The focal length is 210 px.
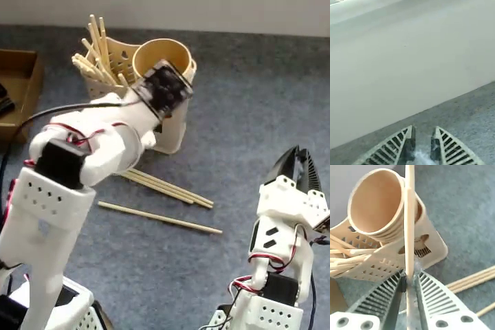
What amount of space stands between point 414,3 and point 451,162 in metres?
0.392

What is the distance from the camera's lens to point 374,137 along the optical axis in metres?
0.467

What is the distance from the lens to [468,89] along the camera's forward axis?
50.9 cm

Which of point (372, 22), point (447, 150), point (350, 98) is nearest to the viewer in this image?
point (447, 150)

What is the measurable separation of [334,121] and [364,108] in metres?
0.071

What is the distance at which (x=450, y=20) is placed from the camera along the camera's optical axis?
0.457 meters

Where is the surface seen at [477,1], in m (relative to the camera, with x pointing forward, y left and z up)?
(0.456, -0.140, 0.175)

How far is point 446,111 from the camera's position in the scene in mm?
461

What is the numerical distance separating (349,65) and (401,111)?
15.3 cm

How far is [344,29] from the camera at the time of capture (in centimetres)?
42.7

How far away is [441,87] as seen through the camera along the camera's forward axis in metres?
0.495

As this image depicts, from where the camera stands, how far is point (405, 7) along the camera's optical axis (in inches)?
17.11

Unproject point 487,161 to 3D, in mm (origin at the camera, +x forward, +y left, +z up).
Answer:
(286, -105, -112)

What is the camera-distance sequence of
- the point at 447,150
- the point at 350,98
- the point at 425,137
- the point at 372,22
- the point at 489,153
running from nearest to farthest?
the point at 447,150
the point at 489,153
the point at 425,137
the point at 372,22
the point at 350,98

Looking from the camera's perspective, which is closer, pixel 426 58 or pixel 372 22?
pixel 372 22

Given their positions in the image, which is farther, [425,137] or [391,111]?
[391,111]

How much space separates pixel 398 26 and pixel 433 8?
8.1 cm

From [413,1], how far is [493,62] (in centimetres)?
23.5

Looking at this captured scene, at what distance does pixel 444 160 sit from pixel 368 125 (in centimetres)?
41.5

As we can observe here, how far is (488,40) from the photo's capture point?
0.484 metres

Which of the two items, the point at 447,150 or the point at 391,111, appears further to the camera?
the point at 391,111

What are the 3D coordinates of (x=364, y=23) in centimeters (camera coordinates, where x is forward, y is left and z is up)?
(43.0, 9.4, 11.5)

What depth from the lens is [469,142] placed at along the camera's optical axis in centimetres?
33.9
